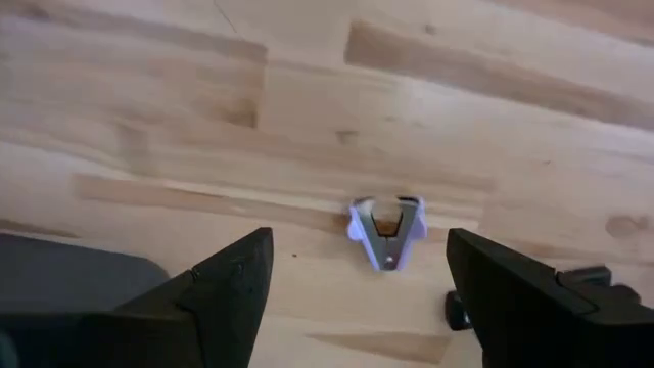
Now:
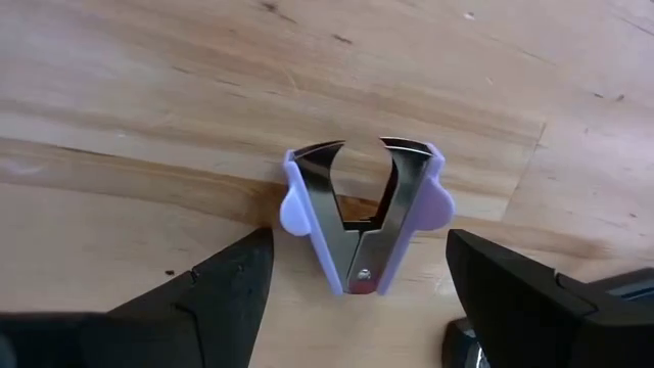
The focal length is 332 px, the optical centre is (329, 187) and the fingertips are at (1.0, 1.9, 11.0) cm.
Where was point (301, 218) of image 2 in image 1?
[357, 231]
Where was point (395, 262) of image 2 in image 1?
[405, 254]
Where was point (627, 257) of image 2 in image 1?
[579, 256]
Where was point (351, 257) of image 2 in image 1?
[382, 250]
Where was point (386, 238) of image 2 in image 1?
[399, 243]
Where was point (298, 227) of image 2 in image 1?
[356, 236]
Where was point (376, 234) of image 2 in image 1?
[394, 241]
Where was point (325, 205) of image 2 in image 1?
[369, 226]
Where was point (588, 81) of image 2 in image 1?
[523, 155]
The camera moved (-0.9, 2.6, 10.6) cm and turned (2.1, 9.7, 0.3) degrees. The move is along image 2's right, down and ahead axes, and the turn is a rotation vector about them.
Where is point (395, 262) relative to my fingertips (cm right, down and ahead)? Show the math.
In image 1: (405, 254)
Lens distortion: small
Without the rotation = (405, 254) rotated by (-2.1, -9.7, -0.3) degrees = (348, 265)
Parallax in x = 348 − 395 = -47 px
Pixels from centre = 348 − 329 = 19 px
Depth = (focal length × move right − pixels from centre × move ahead) ÷ parallax = (332 × (-0.9) − 19 × 10.6) ÷ (-47) = (-298.8 − 201.4) ÷ (-47) = -500.2 ÷ (-47) = 10.6 cm
Right of the camera = (x − centre x) × depth ÷ focal length = (395 − 329) × 10.6 ÷ 332 = 2.1 cm
Down from the camera = (y − centre y) × depth ÷ focal length = (262 − 187) × 10.6 ÷ 332 = 2.4 cm
From the fingertips = (right, down, depth) − fingertips = (2.1, 2.4, 10.6) − (1.0, 1.9, 11.0) = (1.1, 0.5, -0.4) cm
Would closing now pinch that exact spot? yes
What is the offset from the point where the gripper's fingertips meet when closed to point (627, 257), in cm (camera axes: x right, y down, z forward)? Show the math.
In image 1: (579, 256)
Lens distortion: small
Without the rotation = (579, 256) rotated by (-2.1, -9.7, -0.3) degrees = (502, 260)
Parallax in x = 502 − 627 = -125 px
Pixels from centre = 502 − 329 = 173 px
Depth = (focal length × move right − pixels from centre × move ahead) ÷ parallax = (332 × (-0.9) − 173 × 10.6) ÷ (-125) = (-298.8 − 1833.8) ÷ (-125) = -2132.6 ÷ (-125) = 17.1 cm
Right of the camera ≈ 15.6 cm
Down from the camera ≈ 3.6 cm
From the fingertips = (right, down, depth) − fingertips = (15.6, 3.6, 17.1) − (1.0, 1.9, 11.0) = (14.6, 1.7, 6.1) cm
Would closing now pinch that exact spot? no
